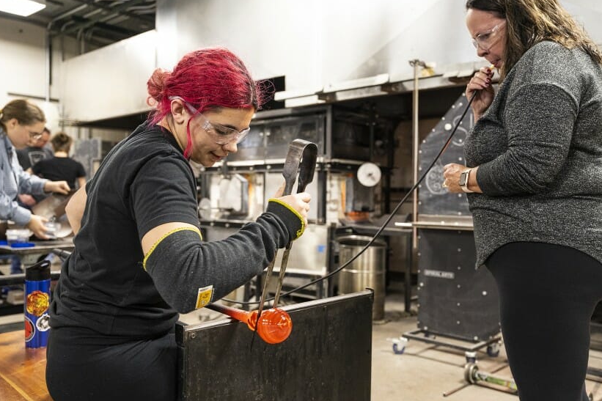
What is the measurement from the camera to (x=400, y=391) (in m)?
2.74

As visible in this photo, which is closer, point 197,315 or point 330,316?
point 330,316

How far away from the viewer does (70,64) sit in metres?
8.44

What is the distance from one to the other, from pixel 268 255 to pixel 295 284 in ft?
12.9

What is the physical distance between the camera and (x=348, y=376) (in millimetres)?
1356

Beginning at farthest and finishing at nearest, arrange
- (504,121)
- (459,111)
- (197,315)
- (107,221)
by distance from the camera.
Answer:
1. (197,315)
2. (459,111)
3. (504,121)
4. (107,221)

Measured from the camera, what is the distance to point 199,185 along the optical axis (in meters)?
6.15

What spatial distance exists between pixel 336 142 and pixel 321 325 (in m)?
3.56

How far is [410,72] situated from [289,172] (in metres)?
3.33

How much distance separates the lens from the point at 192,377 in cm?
105

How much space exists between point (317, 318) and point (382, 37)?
3.84 meters

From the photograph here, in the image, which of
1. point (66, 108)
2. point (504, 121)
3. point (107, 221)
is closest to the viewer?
point (107, 221)

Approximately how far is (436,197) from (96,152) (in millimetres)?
6076

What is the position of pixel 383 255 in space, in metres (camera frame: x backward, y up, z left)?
(-4.43, -0.47, -0.72)

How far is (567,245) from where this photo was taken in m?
1.05

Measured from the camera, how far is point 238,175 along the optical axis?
5072 mm

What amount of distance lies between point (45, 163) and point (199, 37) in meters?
2.24

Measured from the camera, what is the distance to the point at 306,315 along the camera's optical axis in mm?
1242

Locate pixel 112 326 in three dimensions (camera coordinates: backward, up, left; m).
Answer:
(-1.02, -0.25, 0.37)

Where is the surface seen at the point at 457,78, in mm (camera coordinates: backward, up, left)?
(-3557, 850, -1090)

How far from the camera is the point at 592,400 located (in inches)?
101

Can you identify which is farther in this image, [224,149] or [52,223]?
[52,223]

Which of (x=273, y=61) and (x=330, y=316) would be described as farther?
(x=273, y=61)
